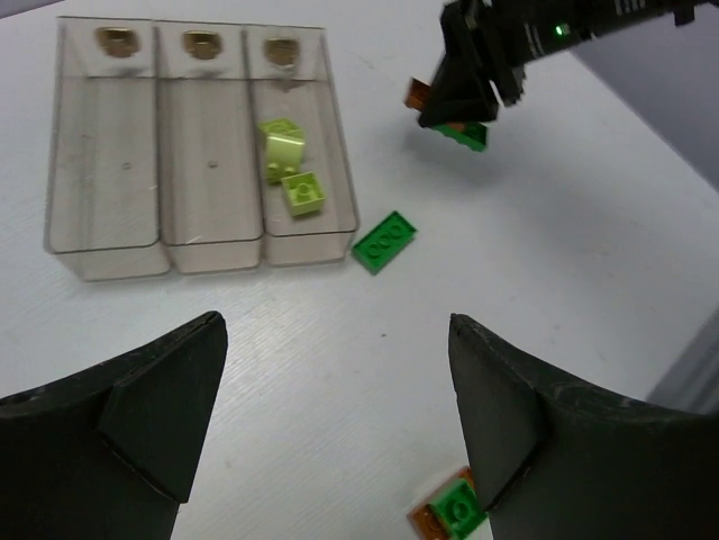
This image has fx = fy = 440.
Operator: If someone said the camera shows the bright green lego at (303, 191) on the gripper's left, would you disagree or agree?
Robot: Agree
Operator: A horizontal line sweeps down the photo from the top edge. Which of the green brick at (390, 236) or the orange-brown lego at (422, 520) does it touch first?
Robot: The green brick
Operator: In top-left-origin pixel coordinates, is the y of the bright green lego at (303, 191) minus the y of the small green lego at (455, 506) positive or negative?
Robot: Negative
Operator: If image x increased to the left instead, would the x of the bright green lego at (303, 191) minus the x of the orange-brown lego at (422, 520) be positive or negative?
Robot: Positive
